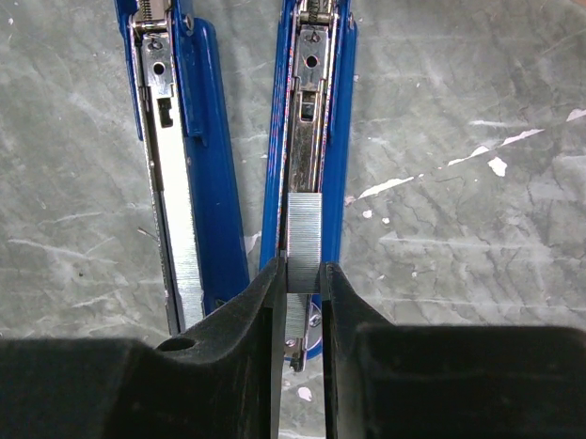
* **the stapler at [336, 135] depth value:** 16.6 cm
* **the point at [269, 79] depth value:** 17.4 cm
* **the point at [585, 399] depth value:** 2.9 cm
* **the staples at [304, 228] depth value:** 15.1 cm
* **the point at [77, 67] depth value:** 18.1 cm
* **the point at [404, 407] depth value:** 2.9 cm
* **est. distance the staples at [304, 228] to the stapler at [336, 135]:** 4.3 cm
